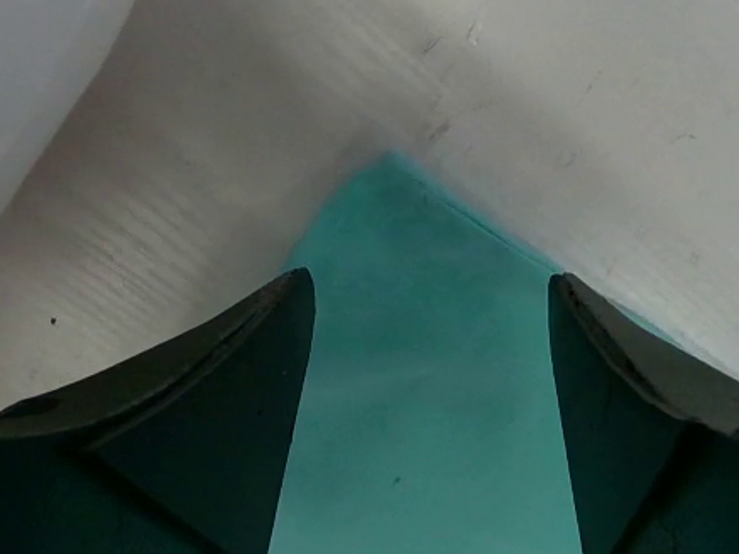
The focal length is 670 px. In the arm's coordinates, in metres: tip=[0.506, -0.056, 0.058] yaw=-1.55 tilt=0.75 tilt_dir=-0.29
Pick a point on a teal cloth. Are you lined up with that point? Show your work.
Teal cloth: at (426, 492)
Going straight down, the gripper lands at: (401, 246)
Error right in the image ~ 0.008 m
Error up in the image ~ -0.079 m
Image right, in the arm's axes = (cos(yaw), sin(yaw)) = (cos(-1.55), sin(-1.55)) = (0.021, -1.000)
Image up, in the arm's axes = (-sin(yaw), cos(yaw)) = (1.000, 0.021)
Move = error right * image right + error up * image up = 0.008 * (0.021, -1.000) + (-0.079) * (1.000, 0.021) = (-0.079, -0.010) m
New position = tip + move = (0.506, -0.056) + (-0.079, -0.010) = (0.427, -0.066) m
Distance to move = sqrt((-0.079)**2 + (-0.010)**2) = 0.080 m
Lined up (within 0.02 m)? 0.080 >= 0.02, so no
